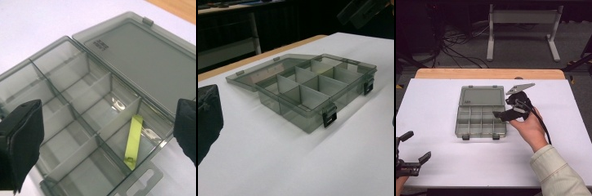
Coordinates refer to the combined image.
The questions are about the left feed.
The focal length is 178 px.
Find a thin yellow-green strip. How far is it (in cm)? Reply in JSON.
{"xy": [133, 141], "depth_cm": 20.5}
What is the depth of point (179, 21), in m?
0.318
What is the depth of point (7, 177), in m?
0.064
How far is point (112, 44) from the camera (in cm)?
28.8
